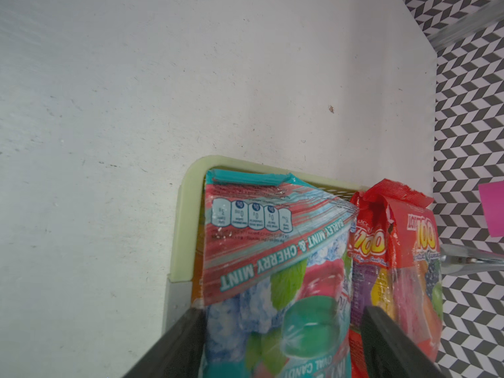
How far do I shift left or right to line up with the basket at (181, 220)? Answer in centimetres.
Left: 4.6 cm
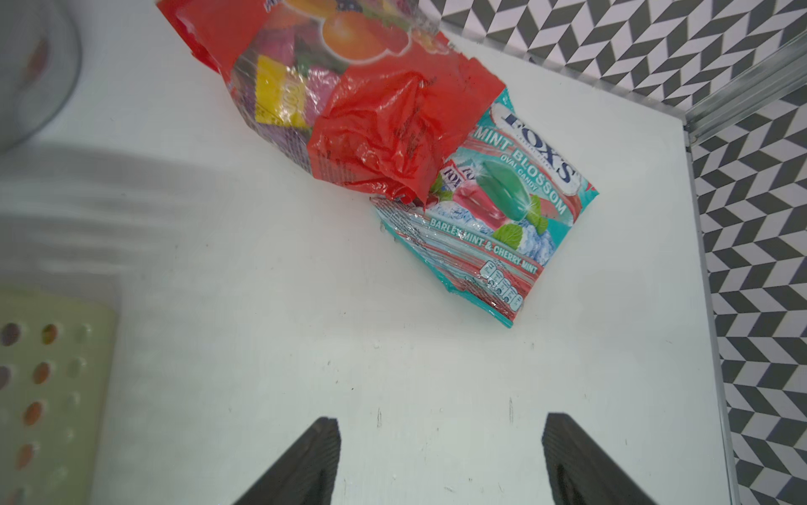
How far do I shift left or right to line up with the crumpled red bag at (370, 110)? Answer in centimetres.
Left: 3.1 cm
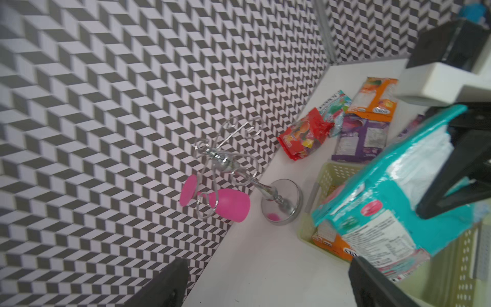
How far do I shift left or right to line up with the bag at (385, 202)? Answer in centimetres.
Right: 11.5 cm
